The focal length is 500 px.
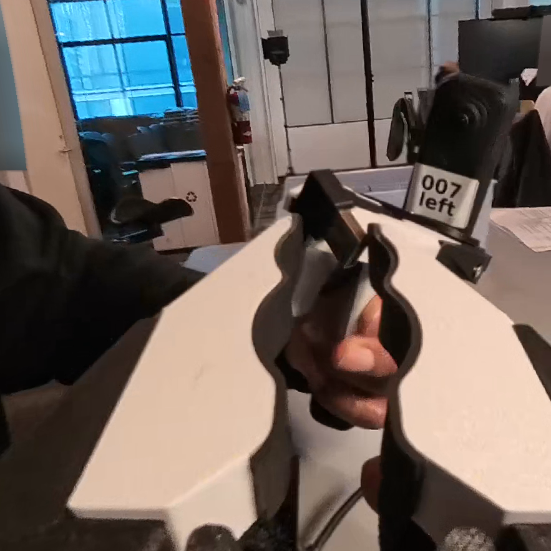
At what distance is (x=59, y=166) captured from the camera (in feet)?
13.392

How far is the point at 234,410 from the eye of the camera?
0.079 m

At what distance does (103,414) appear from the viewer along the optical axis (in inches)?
3.18

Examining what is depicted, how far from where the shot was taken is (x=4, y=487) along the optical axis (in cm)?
7.2

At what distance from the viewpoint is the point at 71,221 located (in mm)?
4100

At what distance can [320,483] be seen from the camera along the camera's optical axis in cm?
30.1

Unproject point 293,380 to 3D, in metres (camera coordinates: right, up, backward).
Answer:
(0.014, -0.064, -0.306)

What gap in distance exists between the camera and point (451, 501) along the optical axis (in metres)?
0.066

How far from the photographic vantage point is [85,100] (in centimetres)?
517.1

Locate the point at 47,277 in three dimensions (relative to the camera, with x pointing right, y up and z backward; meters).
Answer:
(-0.172, -0.002, -0.419)

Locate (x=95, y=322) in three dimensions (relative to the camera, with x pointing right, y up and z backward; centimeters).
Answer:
(-14.1, -3.8, -43.3)

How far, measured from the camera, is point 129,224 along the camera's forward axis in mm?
771
